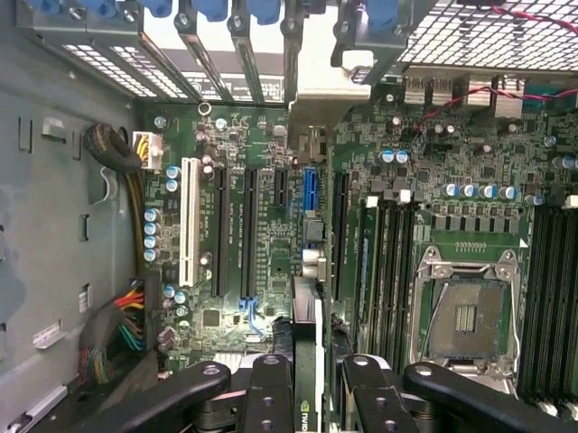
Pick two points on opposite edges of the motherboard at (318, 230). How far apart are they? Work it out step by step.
True size ≈ 27.2 cm
Edge pixels: (147, 226), (535, 237)
Apparent size = √((535 - 147)² + (237 - 226)²) = 388 px
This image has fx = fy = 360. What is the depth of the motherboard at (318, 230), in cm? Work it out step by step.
Distance = focal length × true size / apparent size = 360 × 27.2 / 388 = 25.2 cm
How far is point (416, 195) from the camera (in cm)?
22.9
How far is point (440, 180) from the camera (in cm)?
24.7
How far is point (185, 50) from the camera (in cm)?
15.3
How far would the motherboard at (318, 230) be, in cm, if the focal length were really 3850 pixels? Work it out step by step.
Distance = focal length × true size / apparent size = 3850 × 27.2 / 388 = 269.9 cm
